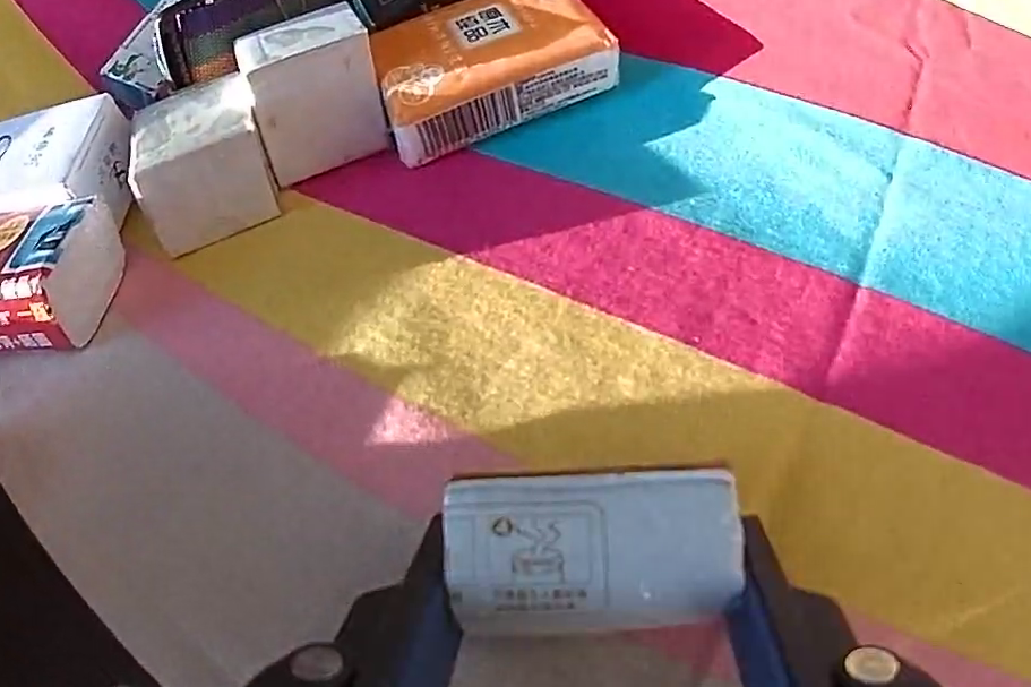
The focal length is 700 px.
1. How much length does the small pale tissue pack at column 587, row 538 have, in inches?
2in.
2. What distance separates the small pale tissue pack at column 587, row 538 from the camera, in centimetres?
10cm.
